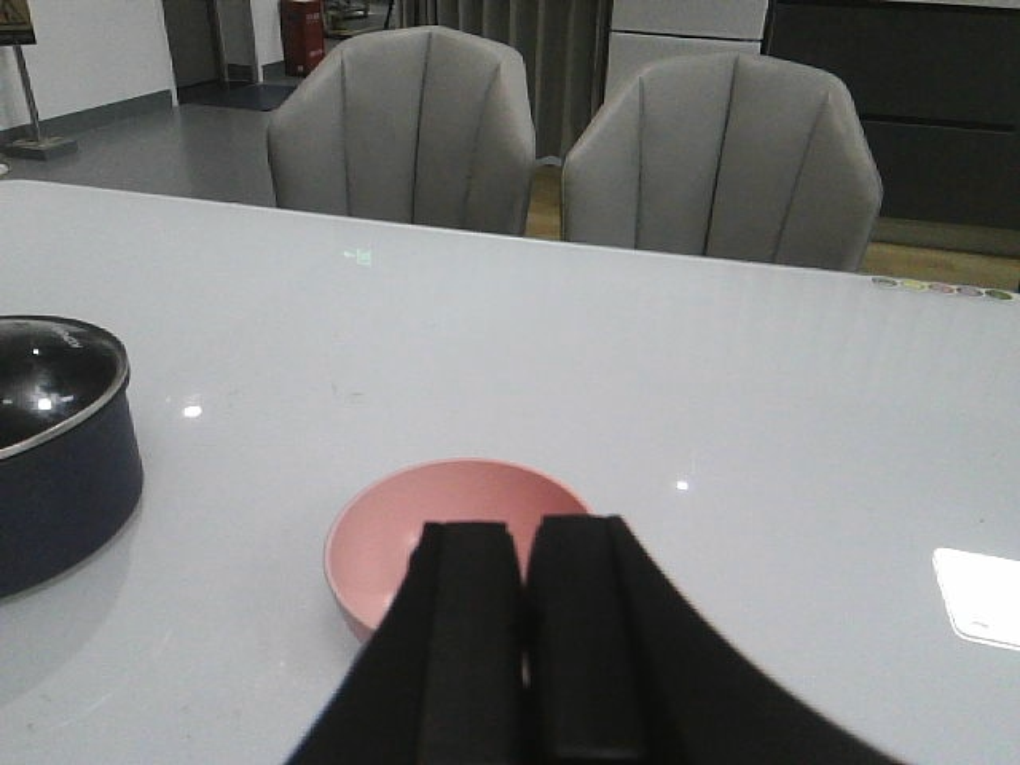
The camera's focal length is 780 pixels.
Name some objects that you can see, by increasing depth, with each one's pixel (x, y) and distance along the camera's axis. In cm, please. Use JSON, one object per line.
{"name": "black pot", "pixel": [70, 462], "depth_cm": 40.8}
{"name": "pink bowl", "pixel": [368, 547], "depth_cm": 41.6}
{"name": "gray chair", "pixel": [725, 155], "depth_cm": 123.1}
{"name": "gray chair", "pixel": [434, 126], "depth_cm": 134.8}

